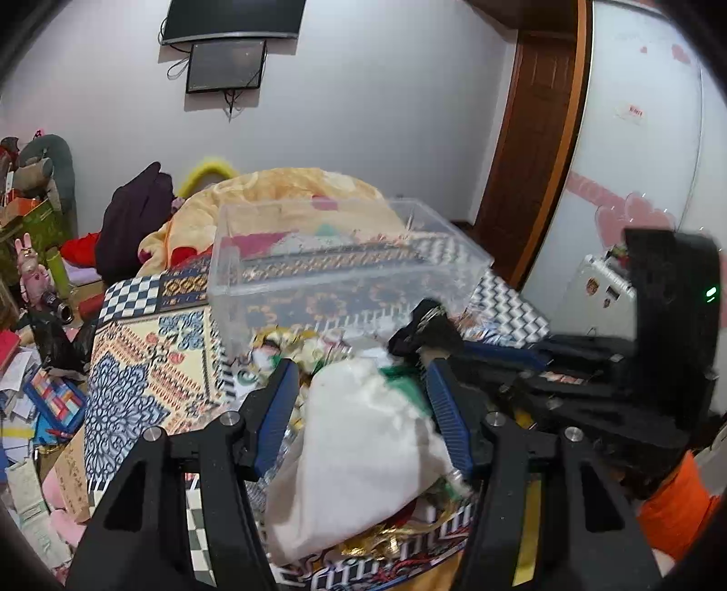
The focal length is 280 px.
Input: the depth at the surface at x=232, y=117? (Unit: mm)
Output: 1155
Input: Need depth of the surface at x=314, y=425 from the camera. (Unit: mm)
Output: 123
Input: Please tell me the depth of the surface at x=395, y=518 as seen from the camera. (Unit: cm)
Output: 12.4
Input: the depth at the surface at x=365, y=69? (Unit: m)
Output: 1.281
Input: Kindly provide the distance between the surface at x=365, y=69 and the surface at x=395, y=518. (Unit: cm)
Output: 187.2
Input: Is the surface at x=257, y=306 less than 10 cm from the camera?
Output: No
